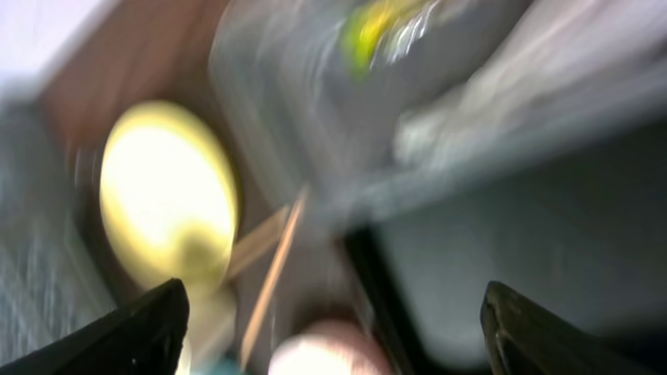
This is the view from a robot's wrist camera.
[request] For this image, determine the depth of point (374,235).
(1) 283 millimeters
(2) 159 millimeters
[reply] (1) 283 millimeters
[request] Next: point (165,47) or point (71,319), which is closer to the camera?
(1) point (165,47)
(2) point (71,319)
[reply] (1) point (165,47)
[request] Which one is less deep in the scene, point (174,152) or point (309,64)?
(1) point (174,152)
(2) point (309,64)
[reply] (2) point (309,64)
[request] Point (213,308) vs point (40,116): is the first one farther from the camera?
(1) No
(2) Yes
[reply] (1) No
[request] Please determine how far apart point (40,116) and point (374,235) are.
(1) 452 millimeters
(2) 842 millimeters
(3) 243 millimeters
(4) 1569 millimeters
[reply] (1) 452 millimeters
